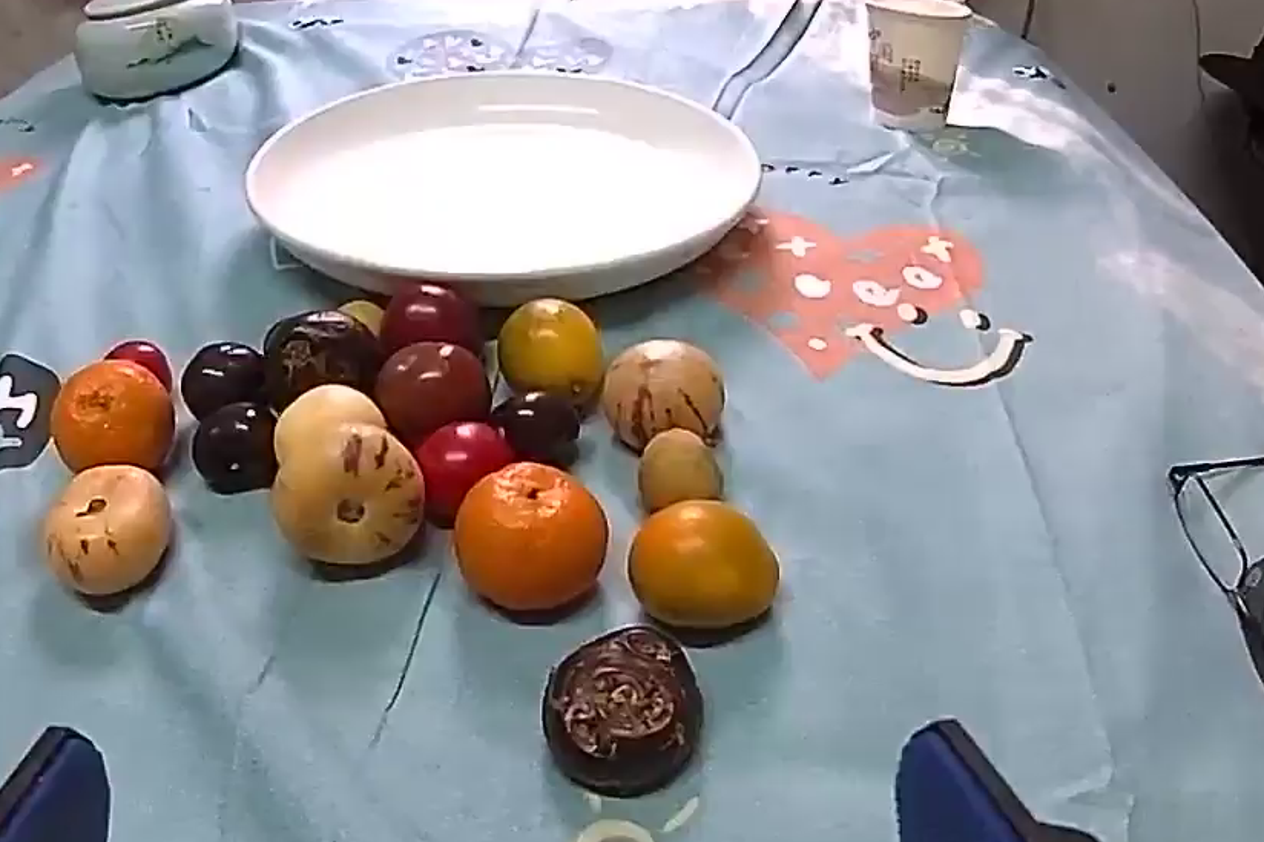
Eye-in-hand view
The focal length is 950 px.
[request] Suppose a lens blur is added that grows stronger with distance from the camera. Which of the dark fruit near (618, 712) or the paper cup near (918, 34) would be less blurred?
[reply] the dark fruit
[request] Using column numbers that increase to the right, is the column of the paper cup near (918, 34) the smaller number compared with the dark fruit near (618, 712)?
[reply] no
[request] To get the paper cup near (918, 34) more centred, should the arm rotate the camera a bit left?
[reply] no
[request] If you set aside whichever of the paper cup near (918, 34) and the small yellow fruit near (678, 470) is farther from the camera, is the small yellow fruit near (678, 470) what remains?
[reply] yes
